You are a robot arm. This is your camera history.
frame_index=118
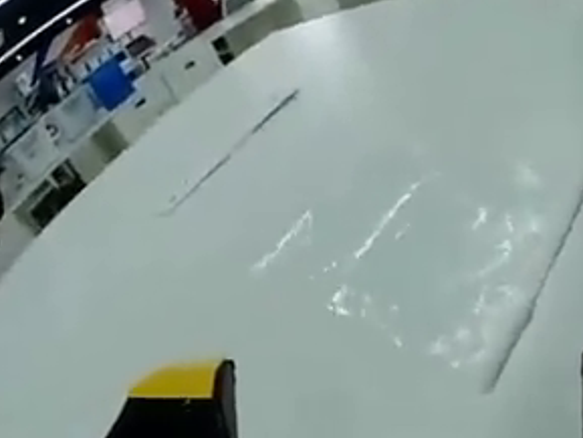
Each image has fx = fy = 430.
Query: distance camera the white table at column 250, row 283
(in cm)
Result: Around 36.6 centimeters.
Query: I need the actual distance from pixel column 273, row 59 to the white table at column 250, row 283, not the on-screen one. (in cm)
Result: Around 79.1 centimeters.
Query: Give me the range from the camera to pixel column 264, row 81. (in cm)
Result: Around 87.4 centimeters.
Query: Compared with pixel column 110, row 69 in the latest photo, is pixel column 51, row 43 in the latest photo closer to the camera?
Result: Nope.
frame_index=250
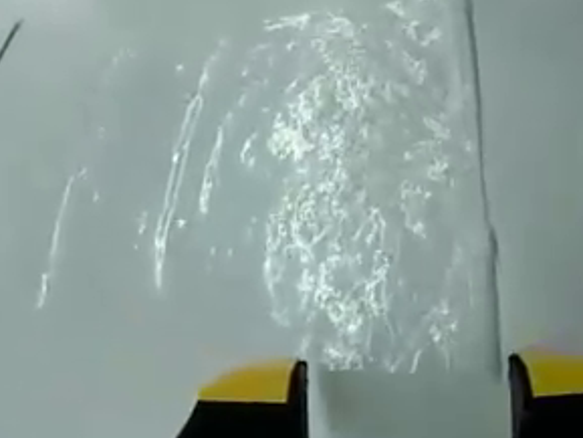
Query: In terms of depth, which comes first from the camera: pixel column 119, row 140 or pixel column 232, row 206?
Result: Pixel column 232, row 206.
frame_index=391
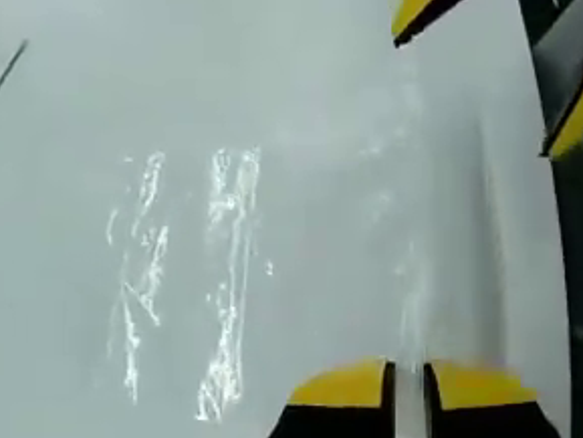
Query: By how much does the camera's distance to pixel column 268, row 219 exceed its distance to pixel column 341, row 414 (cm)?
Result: Around 17.4 centimeters.
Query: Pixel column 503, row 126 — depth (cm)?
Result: Around 24.8 centimeters.
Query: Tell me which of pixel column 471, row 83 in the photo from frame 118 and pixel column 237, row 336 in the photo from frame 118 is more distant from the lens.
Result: Pixel column 471, row 83 in the photo from frame 118.
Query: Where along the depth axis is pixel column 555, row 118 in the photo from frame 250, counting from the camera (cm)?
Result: Around 14.3 centimeters.
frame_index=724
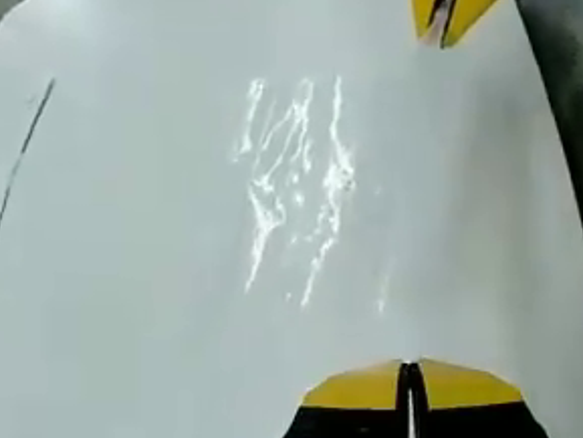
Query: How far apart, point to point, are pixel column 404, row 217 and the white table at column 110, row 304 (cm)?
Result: Around 23.8 centimeters.
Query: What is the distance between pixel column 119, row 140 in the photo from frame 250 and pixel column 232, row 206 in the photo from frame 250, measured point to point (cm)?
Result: Around 10.0 centimeters.
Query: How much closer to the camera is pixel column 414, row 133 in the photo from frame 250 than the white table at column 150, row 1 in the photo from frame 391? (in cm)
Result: 25.1 centimeters.
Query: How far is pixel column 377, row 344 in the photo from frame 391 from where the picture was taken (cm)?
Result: Around 21.4 centimeters.
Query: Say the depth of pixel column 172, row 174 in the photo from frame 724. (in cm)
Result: Around 34.5 centimeters.
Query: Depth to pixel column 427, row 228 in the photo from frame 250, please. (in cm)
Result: Around 15.0 centimeters.
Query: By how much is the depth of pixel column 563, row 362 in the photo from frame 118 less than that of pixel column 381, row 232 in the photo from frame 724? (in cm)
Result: 8.0 centimeters.
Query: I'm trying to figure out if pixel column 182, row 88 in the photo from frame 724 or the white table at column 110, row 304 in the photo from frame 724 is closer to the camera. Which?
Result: The white table at column 110, row 304 in the photo from frame 724.
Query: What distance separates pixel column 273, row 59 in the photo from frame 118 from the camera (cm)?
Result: Around 101.9 centimeters.
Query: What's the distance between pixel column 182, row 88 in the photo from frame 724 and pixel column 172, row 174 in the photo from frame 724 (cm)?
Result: Around 9.8 centimeters.
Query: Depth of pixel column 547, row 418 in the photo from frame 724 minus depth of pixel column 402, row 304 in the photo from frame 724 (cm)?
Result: Around -5.8 centimeters.
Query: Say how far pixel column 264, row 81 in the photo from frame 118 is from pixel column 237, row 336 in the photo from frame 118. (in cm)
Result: Around 66.5 centimeters.
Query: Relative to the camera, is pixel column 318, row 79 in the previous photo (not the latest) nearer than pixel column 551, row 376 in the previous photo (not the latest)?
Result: Nope.
